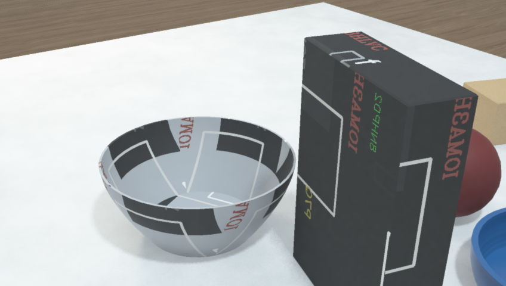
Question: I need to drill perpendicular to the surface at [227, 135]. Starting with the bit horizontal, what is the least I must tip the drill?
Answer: 19°

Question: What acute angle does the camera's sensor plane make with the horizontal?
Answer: 63°

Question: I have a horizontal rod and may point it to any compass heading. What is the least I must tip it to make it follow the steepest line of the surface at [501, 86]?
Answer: 0°

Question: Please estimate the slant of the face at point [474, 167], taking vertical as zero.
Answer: 33°

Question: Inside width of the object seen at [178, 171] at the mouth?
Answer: 5.0in

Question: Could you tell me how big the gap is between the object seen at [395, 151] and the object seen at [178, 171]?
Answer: 0.3in

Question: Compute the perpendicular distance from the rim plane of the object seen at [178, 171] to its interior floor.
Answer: 2.0in

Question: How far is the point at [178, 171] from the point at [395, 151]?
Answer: 9.2in

